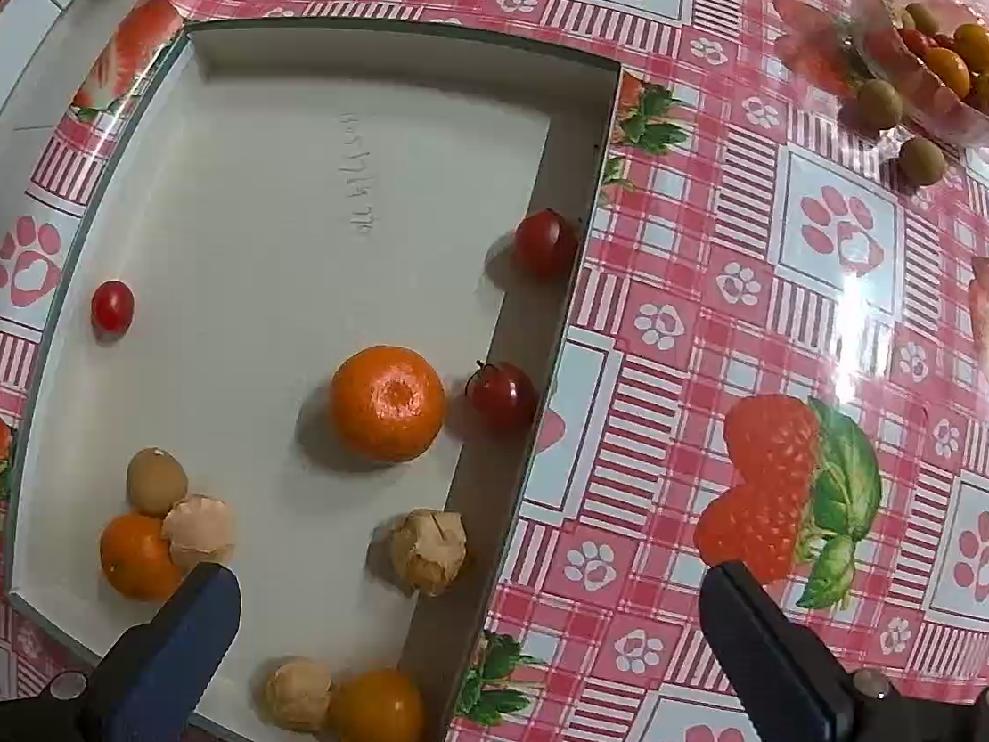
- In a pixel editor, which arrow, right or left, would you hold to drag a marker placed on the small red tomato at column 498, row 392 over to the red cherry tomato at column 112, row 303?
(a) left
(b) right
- a
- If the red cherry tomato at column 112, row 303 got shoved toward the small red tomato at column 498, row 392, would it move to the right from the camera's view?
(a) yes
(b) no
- a
